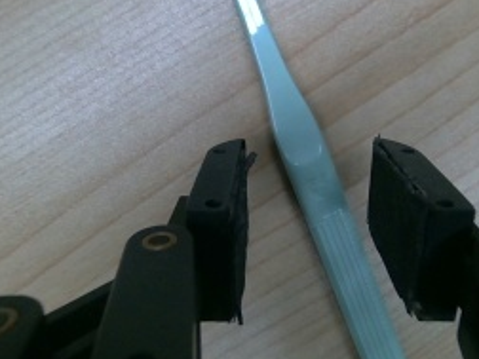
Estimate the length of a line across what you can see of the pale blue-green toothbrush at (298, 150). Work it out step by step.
Physical size ~ 1.3 cm
Edges: (282, 157), (324, 140)
Size in the image = sqrt((324 - 282)**2 + (157 - 140)**2) = 45 px
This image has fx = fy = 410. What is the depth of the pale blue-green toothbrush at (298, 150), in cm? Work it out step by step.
Distance = focal length * physical size / size in the image = 410 * 1.3 / 45 = 11.8 cm
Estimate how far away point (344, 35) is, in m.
0.114
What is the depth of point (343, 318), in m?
0.127
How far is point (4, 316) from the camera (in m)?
0.056
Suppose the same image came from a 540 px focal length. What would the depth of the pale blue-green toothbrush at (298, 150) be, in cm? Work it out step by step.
Distance = focal length * physical size / size in the image = 540 * 1.3 / 45 = 15.6 cm
